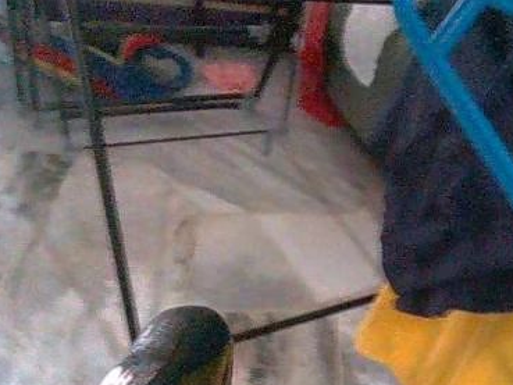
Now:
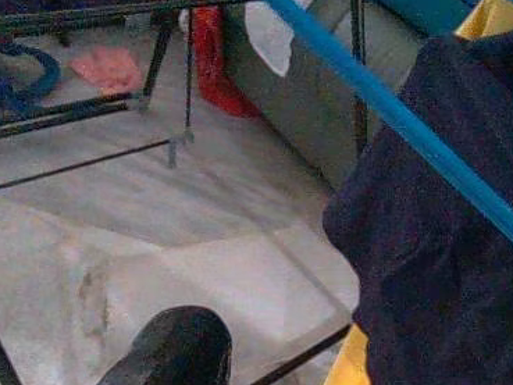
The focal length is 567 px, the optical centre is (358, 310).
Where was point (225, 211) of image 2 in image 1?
[302, 193]
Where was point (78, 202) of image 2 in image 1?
[187, 167]
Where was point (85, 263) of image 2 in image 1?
[184, 212]
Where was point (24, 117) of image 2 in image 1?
[159, 101]
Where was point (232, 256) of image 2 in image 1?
[301, 226]
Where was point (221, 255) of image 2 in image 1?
[292, 223]
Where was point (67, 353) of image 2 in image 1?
[157, 271]
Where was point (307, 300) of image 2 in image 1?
[357, 269]
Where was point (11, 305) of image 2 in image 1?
[123, 230]
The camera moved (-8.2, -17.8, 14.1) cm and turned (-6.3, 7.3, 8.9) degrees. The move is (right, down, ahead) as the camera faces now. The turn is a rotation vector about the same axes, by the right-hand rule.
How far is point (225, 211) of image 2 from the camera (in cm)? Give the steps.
In image 1: (302, 193)
Lens distortion: small
With the camera's turn undone = (302, 193) rotated by (6.3, -7.3, -8.9) degrees = (202, 139)
Disparity in y = 139 − 211 = -72 px
Pixels from centre = 139 − 310 = -171 px
Depth = (focal length × move down − pixels from centre × move ahead) ÷ disparity = (567 × (-17.8) − (-171) × 14.1) ÷ (-72) = (-10092.6 − (-2411.1)) ÷ (-72) = -7681.5 ÷ (-72) = 106.7 cm
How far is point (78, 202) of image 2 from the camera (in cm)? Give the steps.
In image 1: (187, 167)
Lens distortion: small
With the camera's turn undone = (187, 167) rotated by (6.3, -7.3, -8.9) degrees = (70, 126)
Disparity in y = 126 − 202 = -76 px
Pixels from centre = 126 − 310 = -184 px
Depth = (focal length × move down − pixels from centre × move ahead) ÷ disparity = (567 × (-17.8) − (-184) × 14.1) ÷ (-76) = (-10092.6 − (-2594.4)) ÷ (-76) = -7498.2 ÷ (-76) = 98.7 cm
